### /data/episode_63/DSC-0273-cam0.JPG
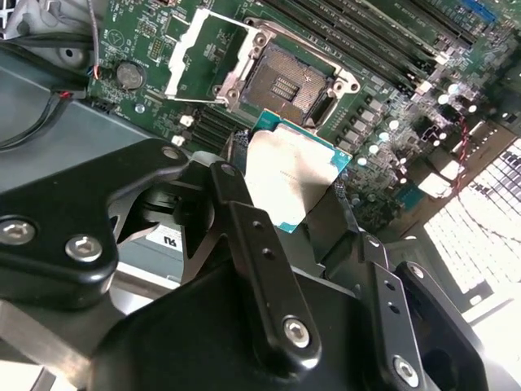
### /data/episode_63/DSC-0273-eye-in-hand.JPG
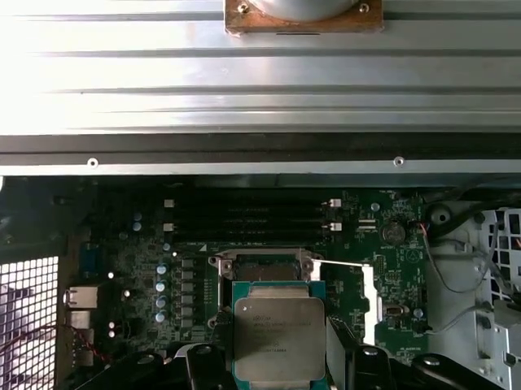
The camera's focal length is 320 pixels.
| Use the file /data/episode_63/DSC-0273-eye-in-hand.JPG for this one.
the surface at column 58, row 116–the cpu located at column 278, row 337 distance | 0.31 m. |
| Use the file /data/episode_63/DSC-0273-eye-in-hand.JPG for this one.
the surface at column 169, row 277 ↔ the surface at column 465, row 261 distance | 0.28 m. |
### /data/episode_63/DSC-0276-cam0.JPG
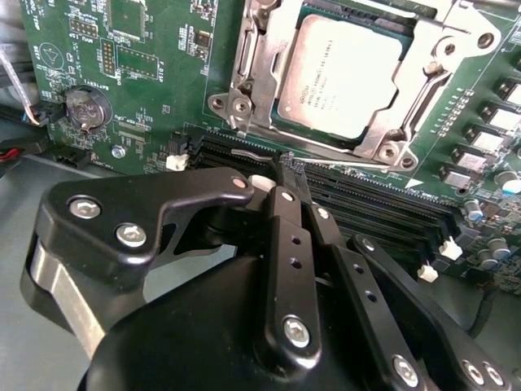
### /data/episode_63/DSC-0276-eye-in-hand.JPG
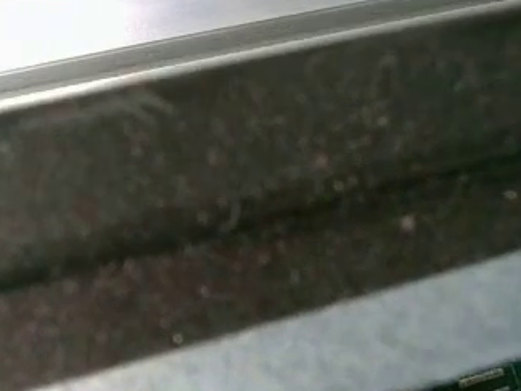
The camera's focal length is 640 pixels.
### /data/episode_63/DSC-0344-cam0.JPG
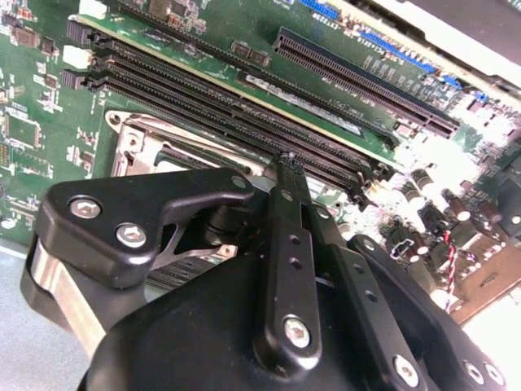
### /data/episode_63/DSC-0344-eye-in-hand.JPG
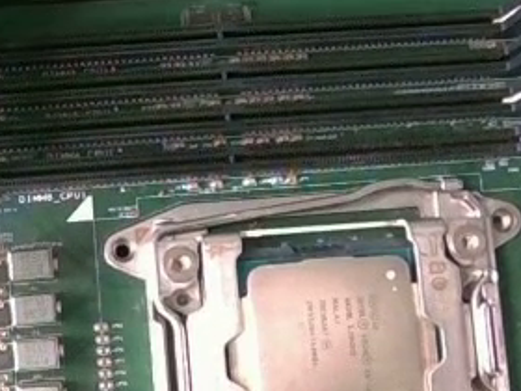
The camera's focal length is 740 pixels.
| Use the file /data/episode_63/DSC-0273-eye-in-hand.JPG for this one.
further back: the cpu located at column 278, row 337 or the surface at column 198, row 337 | The surface at column 198, row 337. |
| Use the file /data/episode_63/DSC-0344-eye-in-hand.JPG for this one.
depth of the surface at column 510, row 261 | 0.19 m. |
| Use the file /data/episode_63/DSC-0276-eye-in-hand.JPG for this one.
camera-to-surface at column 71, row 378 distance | 0.03 m. |
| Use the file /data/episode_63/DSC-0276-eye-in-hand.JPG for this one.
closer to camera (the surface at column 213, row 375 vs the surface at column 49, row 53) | The surface at column 213, row 375. |
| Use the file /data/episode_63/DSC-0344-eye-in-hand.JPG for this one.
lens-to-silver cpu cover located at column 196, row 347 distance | 0.17 m. |
